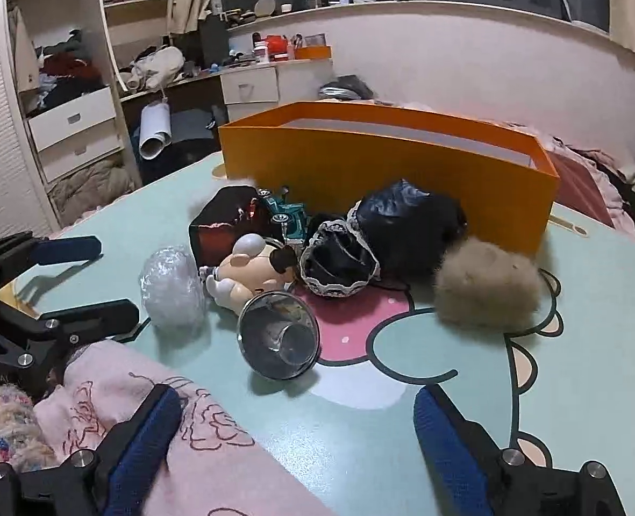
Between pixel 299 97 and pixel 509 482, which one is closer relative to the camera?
pixel 509 482

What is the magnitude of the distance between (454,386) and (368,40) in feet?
4.731

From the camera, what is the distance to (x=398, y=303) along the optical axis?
0.590 ft

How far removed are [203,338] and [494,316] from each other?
156 millimetres

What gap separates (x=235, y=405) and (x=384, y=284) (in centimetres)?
11.1

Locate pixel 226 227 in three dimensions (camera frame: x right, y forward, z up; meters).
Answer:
(-0.049, 0.174, 0.017)

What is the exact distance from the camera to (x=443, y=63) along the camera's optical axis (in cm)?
118.7

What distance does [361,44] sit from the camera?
1.181 metres

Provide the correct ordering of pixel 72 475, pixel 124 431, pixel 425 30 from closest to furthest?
pixel 72 475 → pixel 124 431 → pixel 425 30

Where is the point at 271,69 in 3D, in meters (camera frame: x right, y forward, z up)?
(-0.175, 1.253, 0.830)

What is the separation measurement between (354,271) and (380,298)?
0.093 ft

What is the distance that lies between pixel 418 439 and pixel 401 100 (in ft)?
4.799

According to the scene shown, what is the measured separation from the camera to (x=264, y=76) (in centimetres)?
127.1

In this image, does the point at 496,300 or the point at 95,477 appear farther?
the point at 496,300

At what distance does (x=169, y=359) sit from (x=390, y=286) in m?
0.132

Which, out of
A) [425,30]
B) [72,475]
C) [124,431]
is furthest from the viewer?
[425,30]

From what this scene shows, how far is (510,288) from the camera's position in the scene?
0.144 meters

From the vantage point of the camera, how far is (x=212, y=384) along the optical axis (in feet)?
0.466

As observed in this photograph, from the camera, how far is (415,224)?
17.0cm

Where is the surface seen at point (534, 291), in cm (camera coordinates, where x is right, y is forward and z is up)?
(11.2, 14.1, -1.3)

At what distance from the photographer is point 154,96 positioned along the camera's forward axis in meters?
1.316

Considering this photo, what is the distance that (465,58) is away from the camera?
45.48 inches
